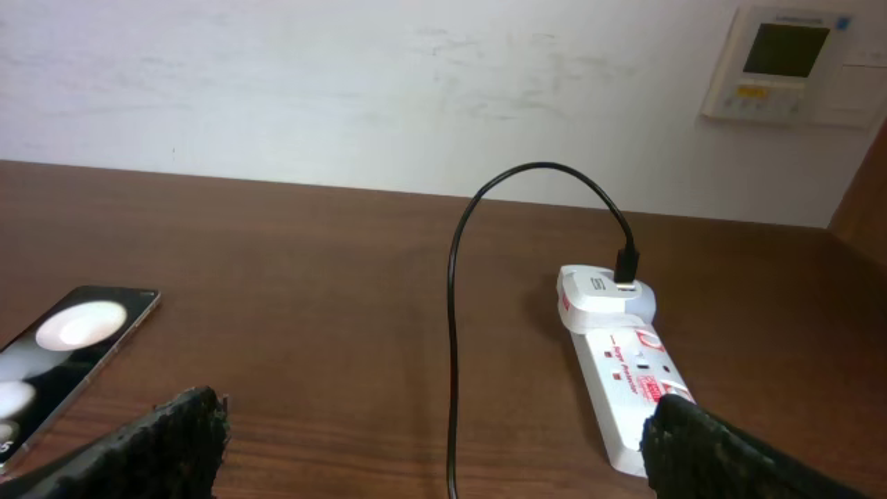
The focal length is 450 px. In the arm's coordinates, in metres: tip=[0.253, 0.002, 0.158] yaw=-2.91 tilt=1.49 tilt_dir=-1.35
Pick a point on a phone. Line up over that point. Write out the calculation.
Phone: at (60, 351)
Spot straight below the gripper: below the image
Gap right in the image ≈ -0.259 m
Gap up in the image ≈ 0.174 m
Image right, in the arm's axes = (cos(yaw), sin(yaw)) = (cos(-2.91), sin(-2.91)) = (-0.973, -0.230)
Image up, in the arm's axes = (-sin(yaw), cos(yaw)) = (0.230, -0.973)
Move = gap right × image right + gap up × image up = -0.259 × (-0.973, -0.230) + 0.174 × (0.230, -0.973) = (0.292, -0.110) m
Target = tip + move = (0.253, 0.002) + (0.292, -0.110) = (0.545, -0.108) m
Length of the move = √(0.292² + (-0.110)²) = 0.312 m
Lined up already (within 0.02 m)? 0.312 ≥ 0.02, so no
